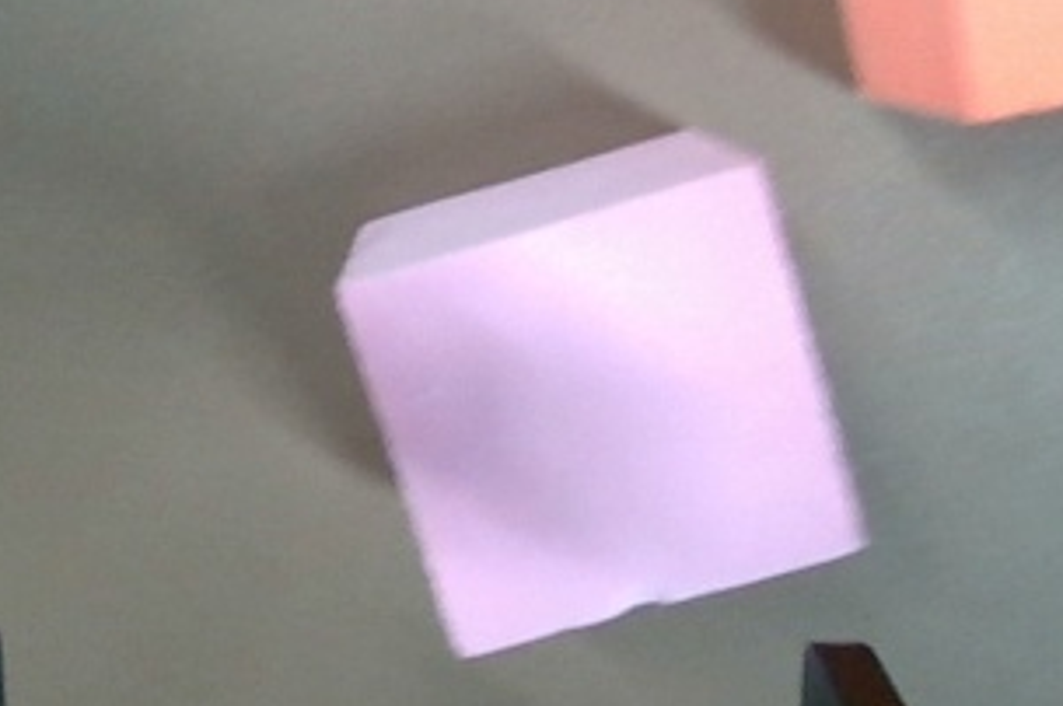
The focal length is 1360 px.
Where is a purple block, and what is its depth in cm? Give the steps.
Pixel: (585, 340)
Opposite edges: (390, 447), (807, 331)
Apparent size = √((807 − 390)² + (447 − 331)²) = 433 px
True size ≈ 6.1 cm
Distance = focal length × true size ÷ apparent size = 1360 × 6.1 ÷ 433 = 19.2 cm
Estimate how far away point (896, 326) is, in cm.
25.2
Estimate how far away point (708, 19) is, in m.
0.244
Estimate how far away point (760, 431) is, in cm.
19.2
